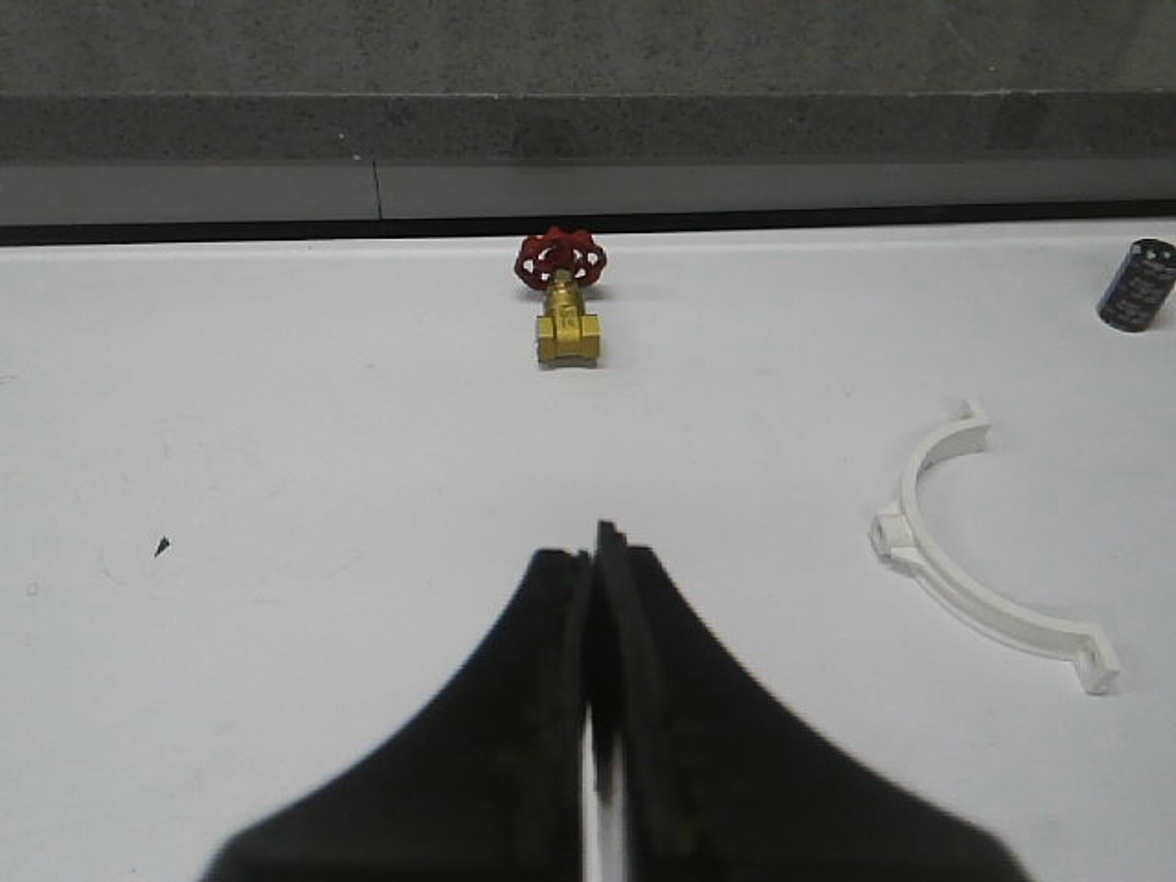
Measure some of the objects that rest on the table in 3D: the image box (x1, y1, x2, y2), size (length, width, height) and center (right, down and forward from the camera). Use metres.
- white curved plastic part: [871, 399, 1119, 695], [0.143, 0.073, 0.019], [0.163, 0.043, 0.403] m

